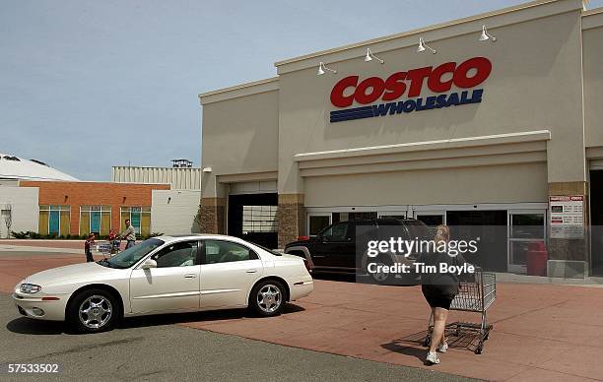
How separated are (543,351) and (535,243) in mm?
10449

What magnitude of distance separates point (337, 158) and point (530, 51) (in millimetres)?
7840

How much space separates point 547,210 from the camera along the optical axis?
17.2 m

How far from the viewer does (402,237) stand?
15070 millimetres

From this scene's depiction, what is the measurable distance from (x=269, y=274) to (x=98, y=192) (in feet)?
135

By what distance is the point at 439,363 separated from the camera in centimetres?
696

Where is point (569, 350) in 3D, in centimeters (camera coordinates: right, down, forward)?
(359, 212, 766)

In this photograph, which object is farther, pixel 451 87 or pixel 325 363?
pixel 451 87

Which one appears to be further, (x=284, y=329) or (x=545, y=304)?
(x=545, y=304)

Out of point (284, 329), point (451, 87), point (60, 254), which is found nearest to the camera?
point (284, 329)

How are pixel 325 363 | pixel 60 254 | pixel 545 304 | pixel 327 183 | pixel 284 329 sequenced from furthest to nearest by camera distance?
pixel 60 254 > pixel 327 183 > pixel 545 304 > pixel 284 329 > pixel 325 363

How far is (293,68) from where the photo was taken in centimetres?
2392

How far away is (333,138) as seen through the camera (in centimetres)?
2250

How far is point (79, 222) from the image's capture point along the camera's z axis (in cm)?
4750

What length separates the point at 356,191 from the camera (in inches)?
872

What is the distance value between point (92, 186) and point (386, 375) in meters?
45.4

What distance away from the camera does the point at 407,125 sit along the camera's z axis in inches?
798

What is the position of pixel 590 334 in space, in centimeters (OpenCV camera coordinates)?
(436, 216, 866)

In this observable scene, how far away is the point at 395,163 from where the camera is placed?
813 inches

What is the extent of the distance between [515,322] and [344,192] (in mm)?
13267

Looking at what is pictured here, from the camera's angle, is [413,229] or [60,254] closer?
[413,229]

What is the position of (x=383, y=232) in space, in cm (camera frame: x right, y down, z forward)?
(224, 114, 1560)

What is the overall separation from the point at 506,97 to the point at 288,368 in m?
14.0
